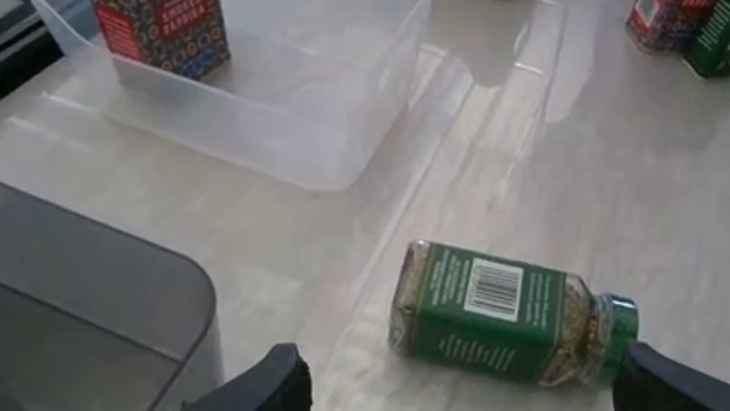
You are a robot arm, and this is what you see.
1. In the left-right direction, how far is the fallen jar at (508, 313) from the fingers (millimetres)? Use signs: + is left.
-32
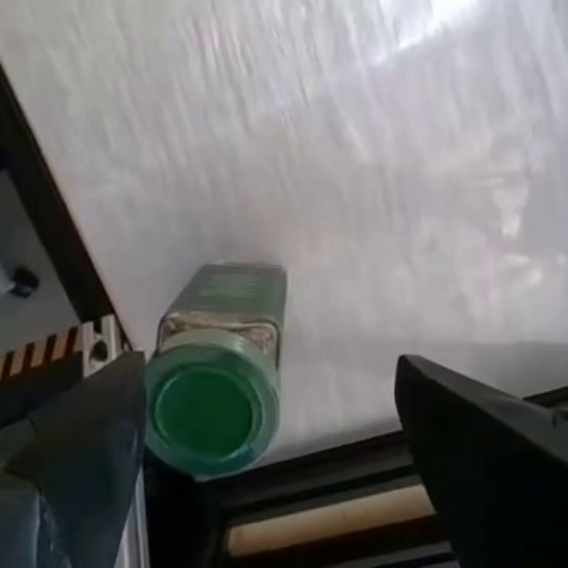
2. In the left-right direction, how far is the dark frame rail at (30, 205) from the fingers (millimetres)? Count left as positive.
+106
